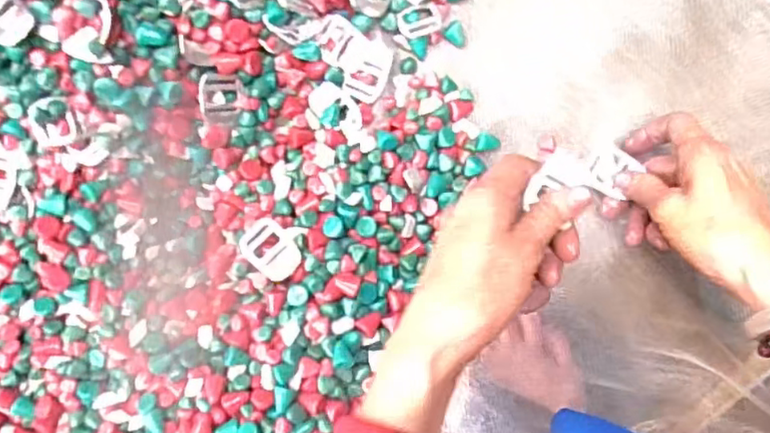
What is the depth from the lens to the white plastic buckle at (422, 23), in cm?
42.3
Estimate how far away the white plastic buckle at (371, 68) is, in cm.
42.6
